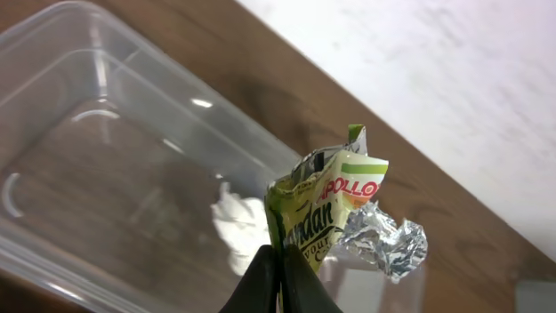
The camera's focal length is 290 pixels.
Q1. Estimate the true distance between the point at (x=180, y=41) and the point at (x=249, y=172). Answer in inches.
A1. 6.6

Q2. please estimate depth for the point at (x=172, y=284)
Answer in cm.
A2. 23.5

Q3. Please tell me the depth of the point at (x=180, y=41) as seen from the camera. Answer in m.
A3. 0.307

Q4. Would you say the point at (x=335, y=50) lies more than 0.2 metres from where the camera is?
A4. yep

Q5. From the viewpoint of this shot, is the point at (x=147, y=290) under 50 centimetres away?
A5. yep

